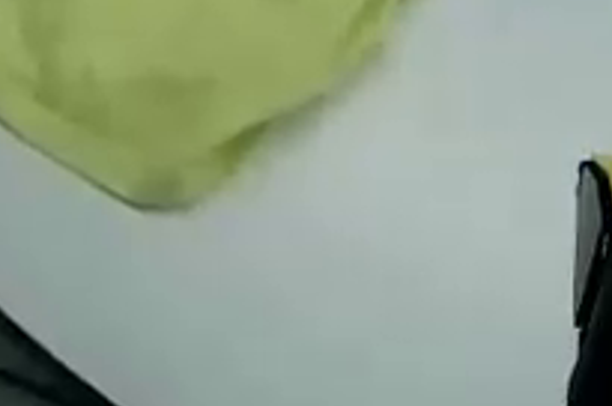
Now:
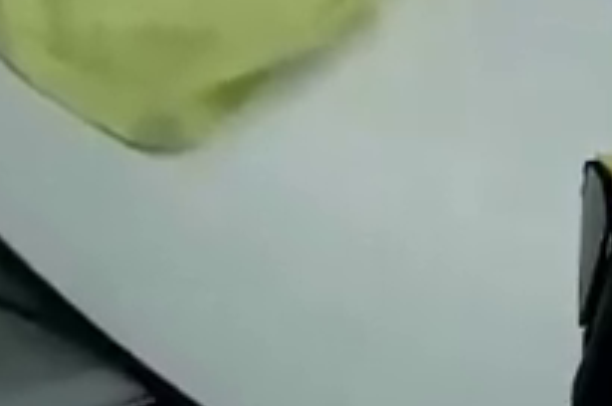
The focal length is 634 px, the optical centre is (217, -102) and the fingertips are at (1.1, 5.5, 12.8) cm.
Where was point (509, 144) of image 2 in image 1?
[530, 182]
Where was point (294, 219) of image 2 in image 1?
[308, 278]
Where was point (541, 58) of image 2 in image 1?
[562, 85]
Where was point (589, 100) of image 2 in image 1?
[607, 120]
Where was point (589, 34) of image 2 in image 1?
[609, 56]
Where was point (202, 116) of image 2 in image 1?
[204, 172]
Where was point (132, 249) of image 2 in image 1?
[136, 316]
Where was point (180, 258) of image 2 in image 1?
[188, 324]
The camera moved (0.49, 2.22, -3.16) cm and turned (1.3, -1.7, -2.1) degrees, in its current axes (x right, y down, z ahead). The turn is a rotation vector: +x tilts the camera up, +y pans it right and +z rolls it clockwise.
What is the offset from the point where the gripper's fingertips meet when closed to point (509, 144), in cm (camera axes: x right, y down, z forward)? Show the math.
Match in image 1: (530, 182)
Lens distortion: too large to triangulate
Depth by eye ~ 27.0 cm
Right of the camera ~ 14.3 cm
Down from the camera ~ 12.1 cm
Offset = (right, down, depth) - fingertips = (14.3, 12.1, 27.0) - (1.1, 5.5, 12.8) = (13.2, 6.6, 14.2) cm
Between the fingers? no
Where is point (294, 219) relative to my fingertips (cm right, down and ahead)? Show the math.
Match in image 1: (308, 278)
Lens distortion: too large to triangulate
Depth by eye ~ 26.4 cm
Right of the camera ~ 3.5 cm
Down from the camera ~ 14.8 cm
Offset = (right, down, depth) - fingertips = (3.5, 14.8, 26.4) - (1.1, 5.5, 12.8) = (2.4, 9.3, 13.6) cm
Between the fingers? no
